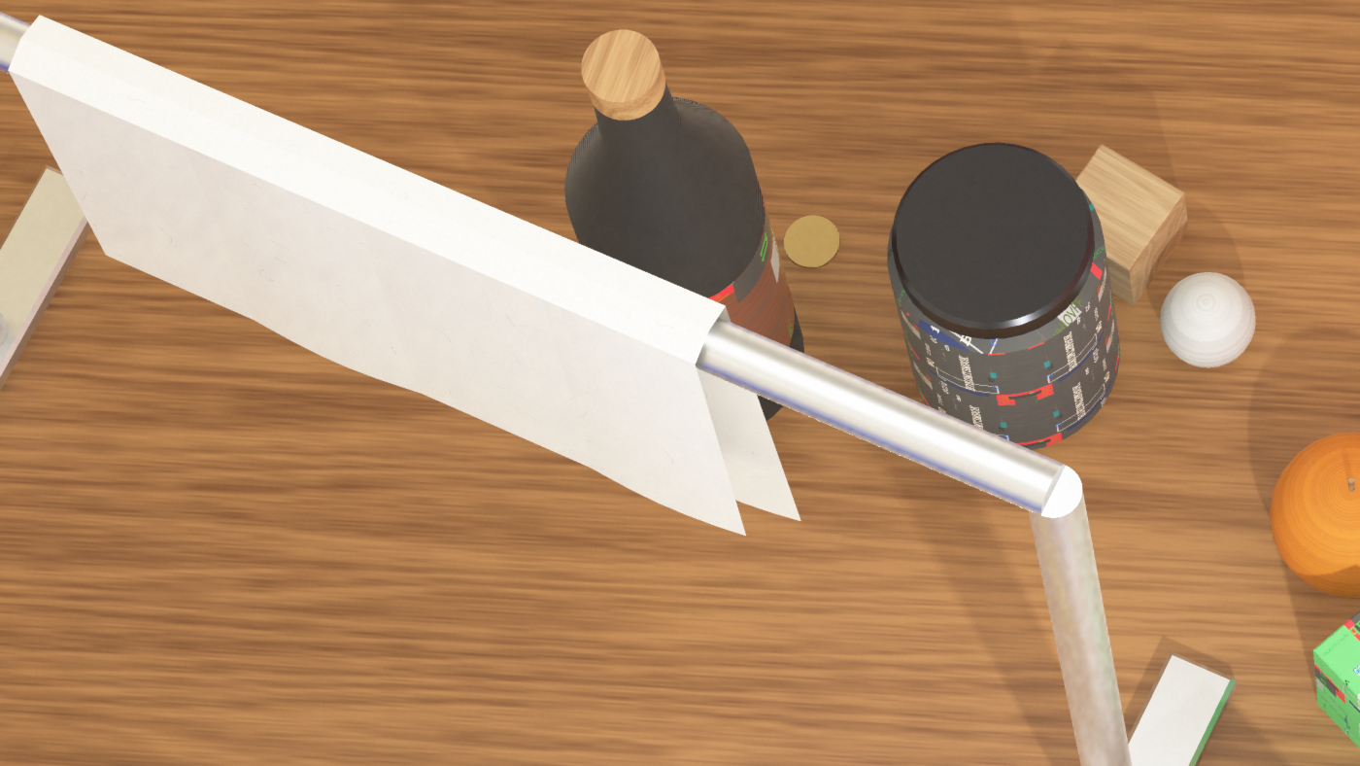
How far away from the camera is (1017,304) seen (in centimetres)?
233.0

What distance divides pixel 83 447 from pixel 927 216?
40.1 cm

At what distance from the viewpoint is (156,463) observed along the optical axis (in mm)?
2503

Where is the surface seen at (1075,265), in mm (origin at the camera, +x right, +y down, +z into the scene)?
(158, -47, 2333)

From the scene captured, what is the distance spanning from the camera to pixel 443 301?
2.10m

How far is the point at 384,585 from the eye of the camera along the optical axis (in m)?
2.47

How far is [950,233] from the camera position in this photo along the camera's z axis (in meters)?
2.34

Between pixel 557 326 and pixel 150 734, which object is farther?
pixel 150 734

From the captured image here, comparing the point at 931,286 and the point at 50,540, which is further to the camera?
the point at 50,540

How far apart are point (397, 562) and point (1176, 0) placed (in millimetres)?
414

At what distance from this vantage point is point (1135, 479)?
2445 millimetres

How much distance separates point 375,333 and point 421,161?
14.82 inches

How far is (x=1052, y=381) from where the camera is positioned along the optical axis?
238.6cm

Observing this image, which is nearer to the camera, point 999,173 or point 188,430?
point 999,173

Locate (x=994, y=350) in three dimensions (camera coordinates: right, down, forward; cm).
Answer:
(12.6, -1.3, 234.5)

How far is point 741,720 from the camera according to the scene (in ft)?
7.97

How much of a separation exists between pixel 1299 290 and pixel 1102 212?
0.305 feet
